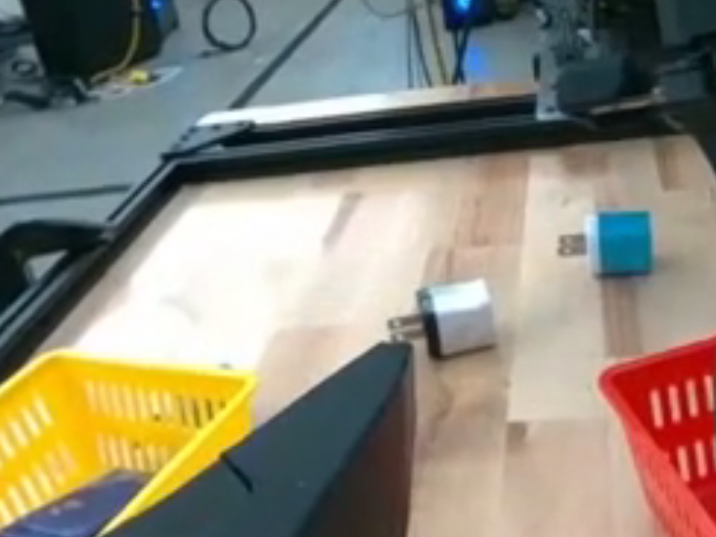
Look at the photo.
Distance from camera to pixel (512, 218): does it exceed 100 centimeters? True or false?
False.
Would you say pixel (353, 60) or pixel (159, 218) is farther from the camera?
pixel (353, 60)
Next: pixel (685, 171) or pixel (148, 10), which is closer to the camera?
pixel (685, 171)
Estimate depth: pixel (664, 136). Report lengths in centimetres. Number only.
65.8
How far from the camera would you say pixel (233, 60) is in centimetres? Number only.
439.2
